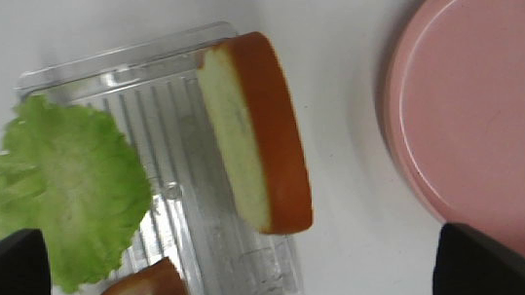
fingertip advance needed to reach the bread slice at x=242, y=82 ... 0.104 m
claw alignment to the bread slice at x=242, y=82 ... right by 0.002 m, up by 0.019 m
